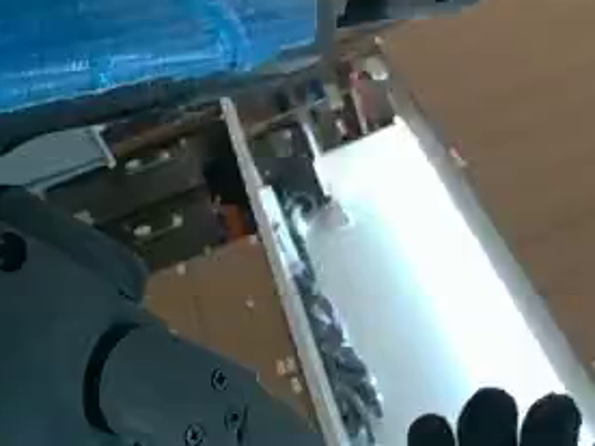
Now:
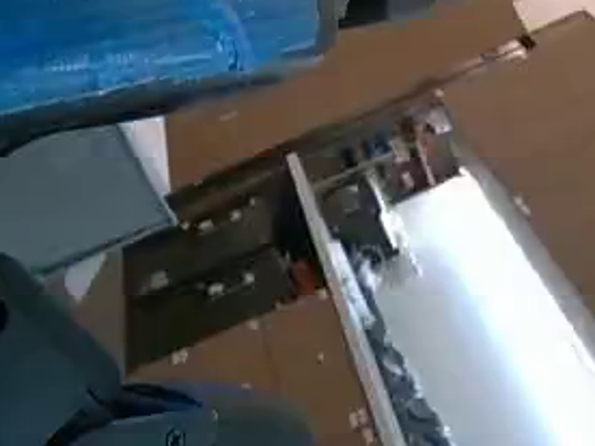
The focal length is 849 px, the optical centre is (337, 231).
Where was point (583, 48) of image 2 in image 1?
[526, 4]
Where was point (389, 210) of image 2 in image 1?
[322, 157]
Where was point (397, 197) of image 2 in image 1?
[330, 144]
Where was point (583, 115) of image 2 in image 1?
[521, 70]
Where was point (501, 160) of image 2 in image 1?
[438, 112]
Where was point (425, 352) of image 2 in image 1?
[355, 301]
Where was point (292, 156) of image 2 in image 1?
[225, 97]
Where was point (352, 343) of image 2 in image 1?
[281, 291]
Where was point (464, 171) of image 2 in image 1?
[399, 120]
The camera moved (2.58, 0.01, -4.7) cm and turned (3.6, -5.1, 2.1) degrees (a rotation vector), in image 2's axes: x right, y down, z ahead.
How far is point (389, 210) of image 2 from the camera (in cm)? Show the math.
Same point in image 1: (322, 157)
Lens distortion: small
With the camera's turn undone = (322, 157) rotated by (-3.6, 5.1, -2.1) degrees = (396, 210)
Shift in x = 396 - 389 = 7 px, too small to triangulate
Depth by eye ≈ 342.3 cm
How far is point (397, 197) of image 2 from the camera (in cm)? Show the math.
Same point in image 1: (330, 144)
Lens distortion: small
With the camera's turn undone = (330, 144) rotated by (-3.6, 5.1, -2.1) degrees = (403, 196)
Shift in x = 403 - 397 = 6 px, too small to triangulate
Depth by eye ≈ 343.4 cm
